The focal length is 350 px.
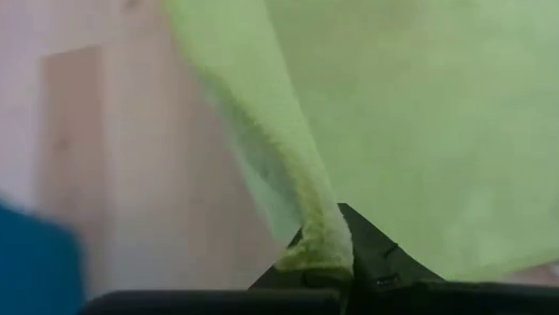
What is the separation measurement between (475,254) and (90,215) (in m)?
0.185

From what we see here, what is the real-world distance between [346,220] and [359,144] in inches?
3.34

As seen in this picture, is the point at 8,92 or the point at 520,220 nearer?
the point at 520,220

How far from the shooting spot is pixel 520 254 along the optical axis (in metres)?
0.149

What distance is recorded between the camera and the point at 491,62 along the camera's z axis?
17.4 cm

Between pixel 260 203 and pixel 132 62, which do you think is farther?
pixel 132 62

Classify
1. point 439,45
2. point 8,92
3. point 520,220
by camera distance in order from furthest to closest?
point 8,92 → point 439,45 → point 520,220

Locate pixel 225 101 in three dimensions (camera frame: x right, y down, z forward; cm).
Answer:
(-2.8, -2.9, 18.4)

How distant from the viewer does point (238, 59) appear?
191mm

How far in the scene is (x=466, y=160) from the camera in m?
0.162

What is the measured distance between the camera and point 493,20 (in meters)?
0.180

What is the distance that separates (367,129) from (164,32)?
0.420 ft

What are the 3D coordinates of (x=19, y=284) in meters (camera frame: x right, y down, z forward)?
(-0.100, 0.049, 0.137)

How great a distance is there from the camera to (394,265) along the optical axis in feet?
0.217

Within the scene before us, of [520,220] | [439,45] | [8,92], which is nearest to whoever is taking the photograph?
[520,220]

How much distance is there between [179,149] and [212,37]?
6.7cm

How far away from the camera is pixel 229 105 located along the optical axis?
0.183 meters

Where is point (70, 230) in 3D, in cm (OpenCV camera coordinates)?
(-10.5, 3.7, 17.8)

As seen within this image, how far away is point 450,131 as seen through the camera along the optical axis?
167 millimetres

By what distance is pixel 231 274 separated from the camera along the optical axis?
162 mm

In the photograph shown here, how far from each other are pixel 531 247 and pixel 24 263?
213 mm

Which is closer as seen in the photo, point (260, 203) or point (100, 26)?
point (260, 203)
